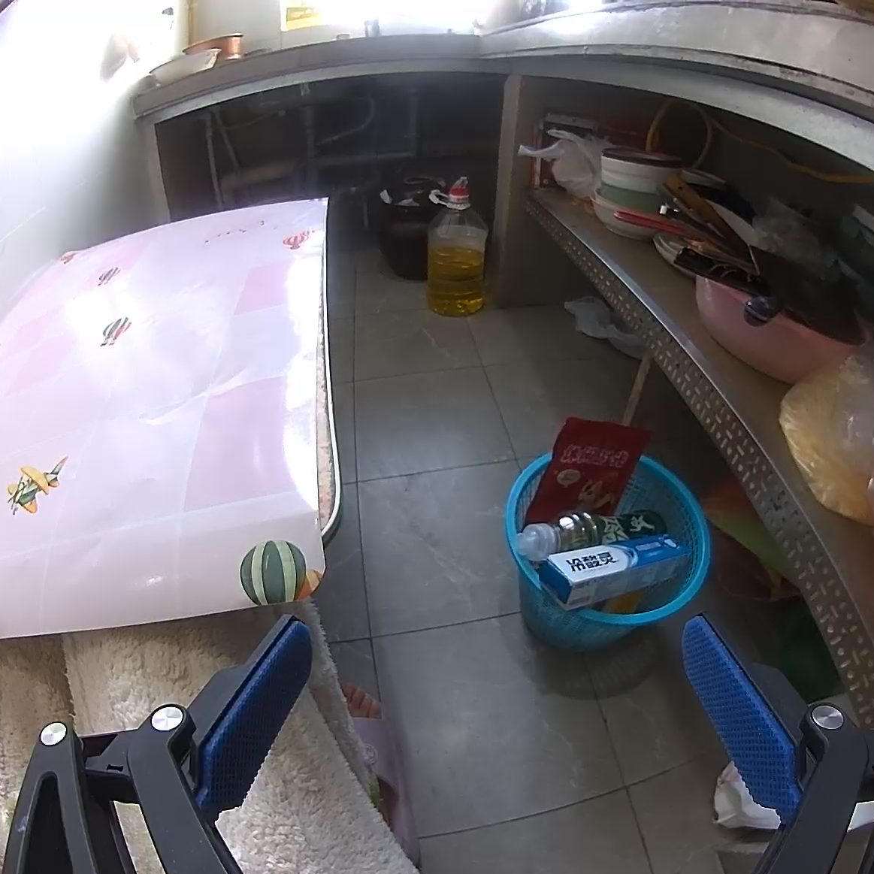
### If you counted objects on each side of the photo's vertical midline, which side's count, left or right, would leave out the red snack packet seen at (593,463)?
left

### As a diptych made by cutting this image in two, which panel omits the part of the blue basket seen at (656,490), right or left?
left

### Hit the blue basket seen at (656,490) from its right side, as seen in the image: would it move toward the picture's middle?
yes

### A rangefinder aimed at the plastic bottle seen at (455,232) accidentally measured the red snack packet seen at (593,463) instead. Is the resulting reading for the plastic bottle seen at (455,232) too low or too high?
too low

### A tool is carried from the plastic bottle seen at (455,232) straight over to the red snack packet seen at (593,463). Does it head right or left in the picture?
right

